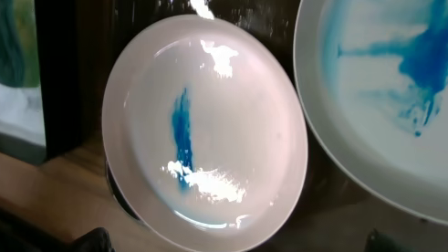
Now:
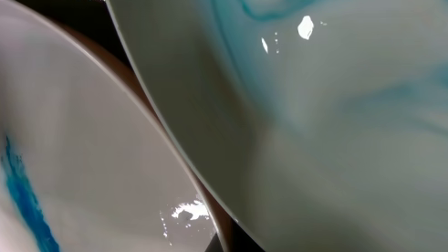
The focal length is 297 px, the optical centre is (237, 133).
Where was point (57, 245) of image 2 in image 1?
[191, 113]
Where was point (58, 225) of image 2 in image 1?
[199, 102]
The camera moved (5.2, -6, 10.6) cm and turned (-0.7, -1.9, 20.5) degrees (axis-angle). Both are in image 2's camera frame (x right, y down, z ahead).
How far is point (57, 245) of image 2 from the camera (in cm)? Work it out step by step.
In image 1: (191, 113)
Lens distortion: small
Corrected for the turn = (191, 113) rotated by (0.7, 1.9, -20.5) degrees = (196, 125)
Parallax in x = 196 - 57 = 139 px
Pixels from centre = 196 - 237 = -41 px
Depth = (focal length × move right - pixels from centre × move ahead) / parallax = (297 × 5.2 - (-41) × 10.6) / 139 = (1544.4 - (-434.6)) / 139 = 1979 / 139 = 14.2 cm
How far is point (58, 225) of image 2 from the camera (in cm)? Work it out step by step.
In image 1: (199, 102)
Lens distortion: small
Corrected for the turn = (199, 102) rotated by (0.7, 1.9, -20.5) degrees = (200, 112)
Parallax in x = 200 - 58 = 142 px
Pixels from centre = 200 - 237 = -37 px
Depth = (focal length × move right - pixels from centre × move ahead) / parallax = (297 × 5.2 - (-37) × 10.6) / 142 = (1544.4 - (-392.2)) / 142 = 1936.6 / 142 = 13.6 cm
